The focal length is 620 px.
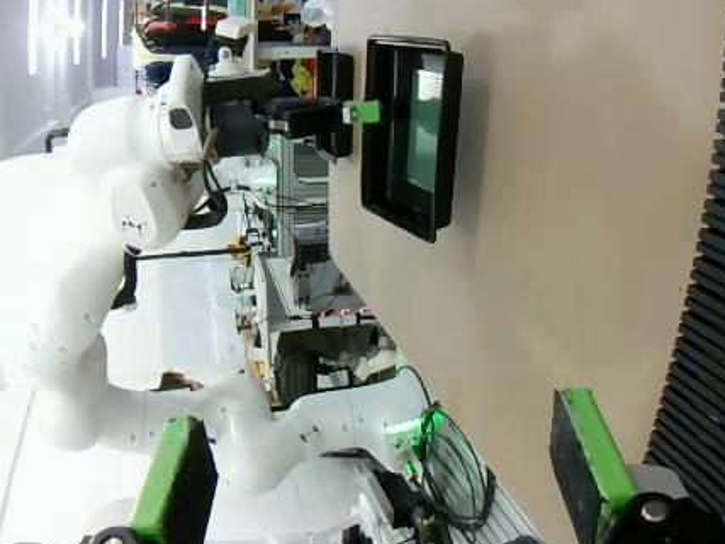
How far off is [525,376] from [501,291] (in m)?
0.081

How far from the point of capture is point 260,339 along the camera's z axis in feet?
9.207

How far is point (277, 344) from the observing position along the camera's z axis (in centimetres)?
320.3

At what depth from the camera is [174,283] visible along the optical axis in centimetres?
289.1

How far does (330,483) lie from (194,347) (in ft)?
3.798

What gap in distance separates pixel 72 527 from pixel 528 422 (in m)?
3.430

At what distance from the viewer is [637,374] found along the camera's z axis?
1.223 feet

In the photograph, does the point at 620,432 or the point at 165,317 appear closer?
the point at 620,432

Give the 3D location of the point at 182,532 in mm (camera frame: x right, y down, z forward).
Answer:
(-36, 51, 110)

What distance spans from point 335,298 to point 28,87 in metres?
3.257

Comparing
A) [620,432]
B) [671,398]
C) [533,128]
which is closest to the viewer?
[671,398]

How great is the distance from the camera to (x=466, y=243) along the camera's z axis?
0.610 metres

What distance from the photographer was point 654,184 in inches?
13.55

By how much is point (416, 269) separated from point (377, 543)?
82.7 cm

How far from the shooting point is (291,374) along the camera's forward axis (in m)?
3.306

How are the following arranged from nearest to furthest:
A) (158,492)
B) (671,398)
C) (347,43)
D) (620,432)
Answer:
(158,492) → (671,398) → (620,432) → (347,43)

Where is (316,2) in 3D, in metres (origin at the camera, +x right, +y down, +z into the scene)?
(-0.182, -0.995, 2.134)

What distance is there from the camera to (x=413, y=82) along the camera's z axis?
60.5cm

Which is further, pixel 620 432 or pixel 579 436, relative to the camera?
pixel 620 432

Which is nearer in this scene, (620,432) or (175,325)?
(620,432)

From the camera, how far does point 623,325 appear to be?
0.384 m

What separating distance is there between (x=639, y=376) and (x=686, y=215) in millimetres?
116

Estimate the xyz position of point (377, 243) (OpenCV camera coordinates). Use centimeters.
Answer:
(2.2, -4.0, 89.1)
